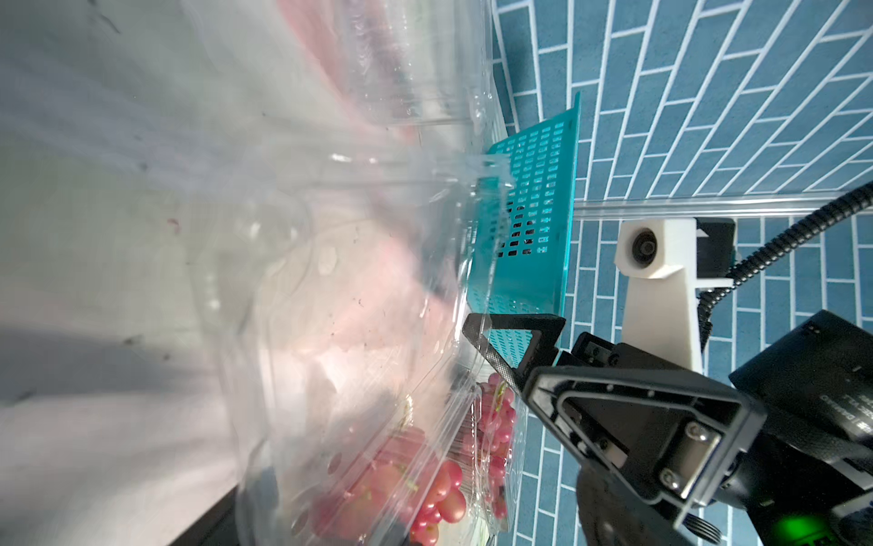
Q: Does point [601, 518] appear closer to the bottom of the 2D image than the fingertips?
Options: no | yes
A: yes
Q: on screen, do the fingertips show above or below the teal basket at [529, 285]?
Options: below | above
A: below
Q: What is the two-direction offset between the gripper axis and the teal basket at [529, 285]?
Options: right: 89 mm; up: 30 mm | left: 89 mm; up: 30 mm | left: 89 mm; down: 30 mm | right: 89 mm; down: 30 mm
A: right: 89 mm; down: 30 mm
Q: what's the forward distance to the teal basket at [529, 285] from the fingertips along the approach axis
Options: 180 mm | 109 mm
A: 180 mm
